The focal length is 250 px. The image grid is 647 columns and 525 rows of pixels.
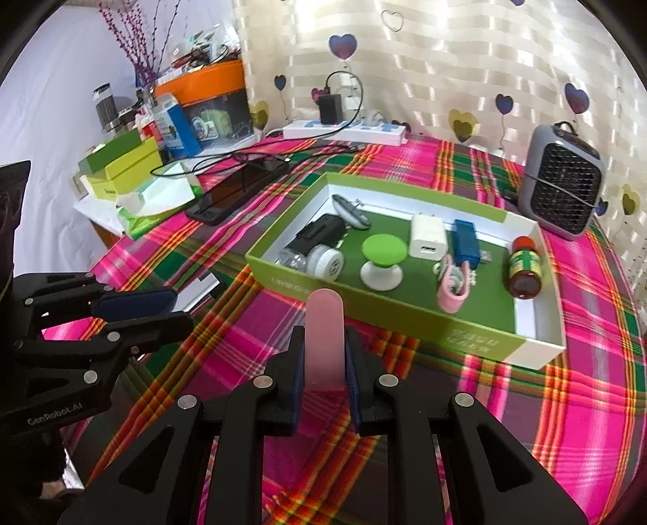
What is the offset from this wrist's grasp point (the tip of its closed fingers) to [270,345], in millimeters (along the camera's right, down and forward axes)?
(-37, 16, 37)

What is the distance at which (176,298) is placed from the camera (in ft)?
0.45

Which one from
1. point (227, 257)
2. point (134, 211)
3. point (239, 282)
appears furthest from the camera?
point (134, 211)

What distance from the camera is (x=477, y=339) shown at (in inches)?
5.02

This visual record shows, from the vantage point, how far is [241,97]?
445mm

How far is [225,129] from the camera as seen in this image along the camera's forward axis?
491mm

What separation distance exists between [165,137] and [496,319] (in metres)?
0.74

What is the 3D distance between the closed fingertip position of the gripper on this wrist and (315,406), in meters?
0.05

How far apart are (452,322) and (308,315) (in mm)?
84

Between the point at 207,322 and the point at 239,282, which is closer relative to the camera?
the point at 207,322

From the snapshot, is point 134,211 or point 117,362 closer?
point 117,362

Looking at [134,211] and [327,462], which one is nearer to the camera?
[327,462]

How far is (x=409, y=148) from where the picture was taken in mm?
400

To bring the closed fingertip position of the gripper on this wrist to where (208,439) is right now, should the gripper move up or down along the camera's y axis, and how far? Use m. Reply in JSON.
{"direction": "down", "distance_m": 0.020}

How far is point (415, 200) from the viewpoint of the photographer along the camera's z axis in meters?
0.24

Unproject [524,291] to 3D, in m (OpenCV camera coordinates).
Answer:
(0.168, 0.017, 0.155)

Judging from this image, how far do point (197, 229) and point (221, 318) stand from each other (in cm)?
14.8

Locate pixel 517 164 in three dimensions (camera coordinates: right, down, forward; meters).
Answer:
(0.405, -0.220, 0.362)

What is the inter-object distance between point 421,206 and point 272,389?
0.23 metres

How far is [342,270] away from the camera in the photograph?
0.20 metres

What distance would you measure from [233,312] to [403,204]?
0.20 meters

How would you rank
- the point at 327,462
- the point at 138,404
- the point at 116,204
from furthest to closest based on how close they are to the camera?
1. the point at 116,204
2. the point at 138,404
3. the point at 327,462

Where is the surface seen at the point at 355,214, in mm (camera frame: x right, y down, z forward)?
(31, -51, 221)

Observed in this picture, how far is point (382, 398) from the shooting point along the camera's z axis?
0.07 metres

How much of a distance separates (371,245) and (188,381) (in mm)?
168

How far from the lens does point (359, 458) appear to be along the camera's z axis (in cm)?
11.0

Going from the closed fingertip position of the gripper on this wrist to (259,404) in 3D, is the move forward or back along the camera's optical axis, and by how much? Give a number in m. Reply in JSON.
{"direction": "back", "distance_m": 0.060}
